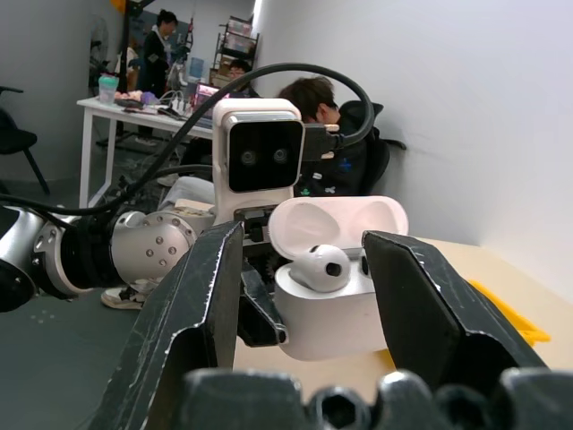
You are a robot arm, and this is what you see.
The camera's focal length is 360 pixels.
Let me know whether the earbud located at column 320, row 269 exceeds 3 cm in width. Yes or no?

no

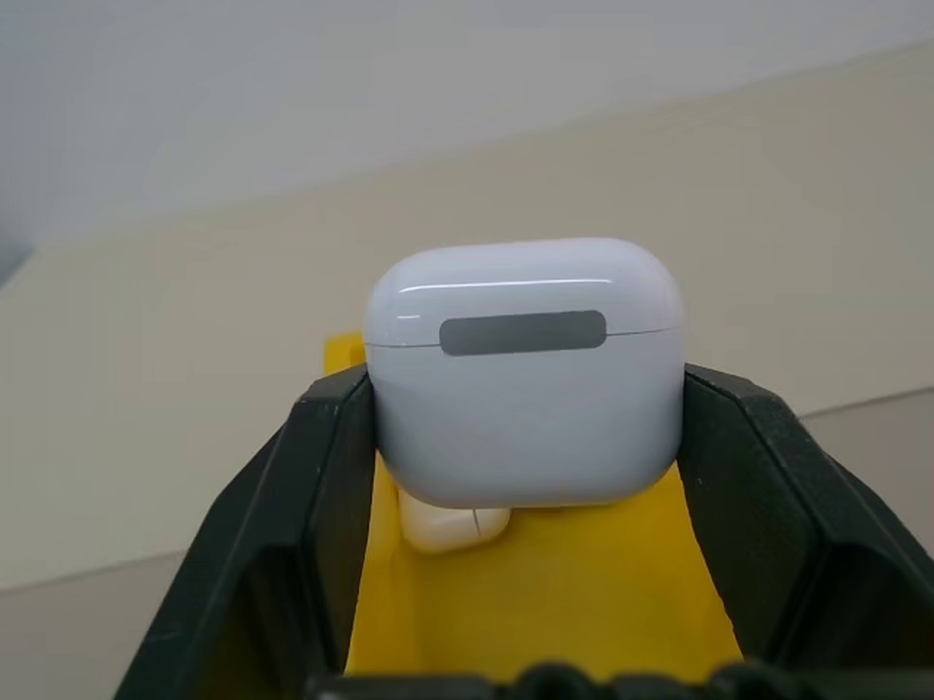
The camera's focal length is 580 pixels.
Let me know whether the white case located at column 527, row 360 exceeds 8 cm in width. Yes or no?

no

